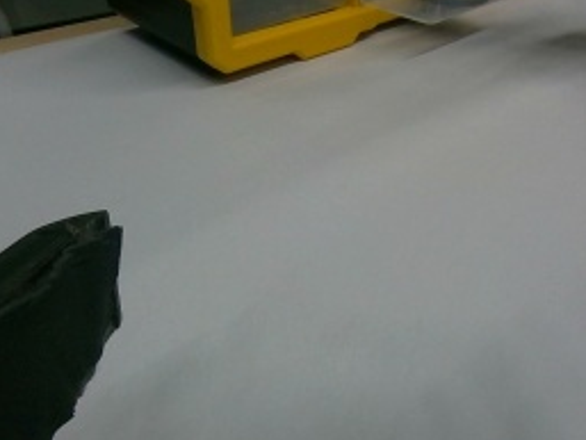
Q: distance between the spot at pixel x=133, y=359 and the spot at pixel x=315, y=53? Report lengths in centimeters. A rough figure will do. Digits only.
26
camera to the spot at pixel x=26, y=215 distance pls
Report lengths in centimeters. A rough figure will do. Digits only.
22
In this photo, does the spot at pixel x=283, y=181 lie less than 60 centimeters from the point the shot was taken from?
yes
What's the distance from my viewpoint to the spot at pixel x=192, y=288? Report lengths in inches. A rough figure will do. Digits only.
7
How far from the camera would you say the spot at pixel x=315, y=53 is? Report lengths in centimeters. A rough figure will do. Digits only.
36
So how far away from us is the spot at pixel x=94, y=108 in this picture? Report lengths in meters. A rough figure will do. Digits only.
0.29
